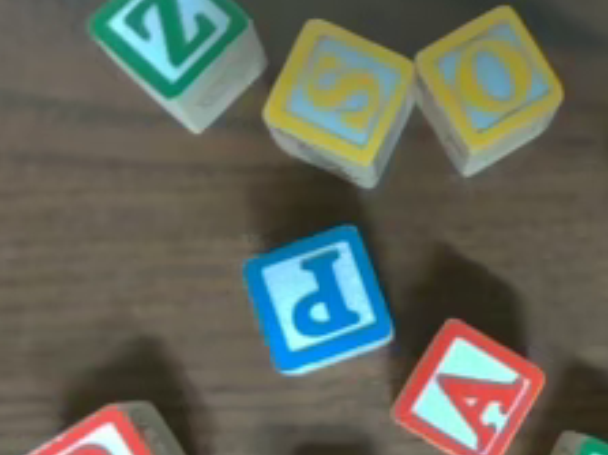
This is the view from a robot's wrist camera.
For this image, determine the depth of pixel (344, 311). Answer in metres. The depth is 0.221m.
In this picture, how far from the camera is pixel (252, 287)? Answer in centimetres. Roughly 22.4cm from the viewpoint.
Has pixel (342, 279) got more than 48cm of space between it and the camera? No.
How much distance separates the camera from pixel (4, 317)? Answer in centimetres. That's 26.1cm.
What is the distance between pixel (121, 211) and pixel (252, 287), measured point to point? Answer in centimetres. Best guess: 5.7cm.
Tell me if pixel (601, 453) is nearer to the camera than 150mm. No.
